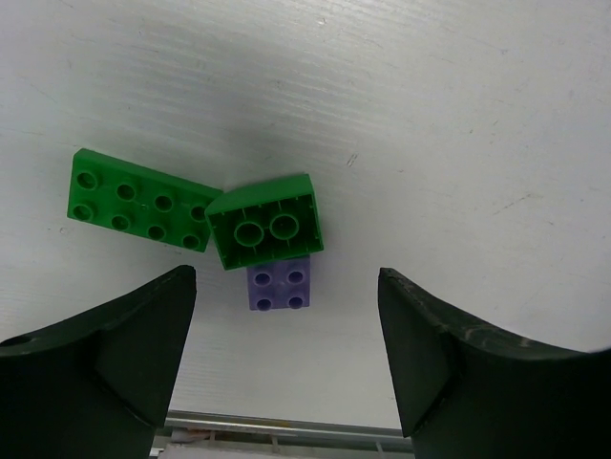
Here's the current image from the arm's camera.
Q: Sliding a ruler held flat across the picture from its bottom edge upward, which of the lilac square brick seen at (x=279, y=284) or the green brick seen at (x=124, y=196) does the ruler reach first?
A. the lilac square brick
B. the green brick
A: A.
Q: If you swept your eyes down from the top edge of the picture, which of the lilac square brick seen at (x=279, y=284) or the green brick seen at (x=124, y=196) would you come to first?
A. the green brick
B. the lilac square brick
A: A.
Q: Would a small move of the gripper to the camera's right take it farther from the green brick seen at (x=124, y=196)?
A. yes
B. no
A: A.
Q: Approaching the green brick seen at (x=124, y=196) to sweep it over to the lilac square brick seen at (x=279, y=284): come at it from the left or right, in camera terms?
A. left
B. right
A: A.
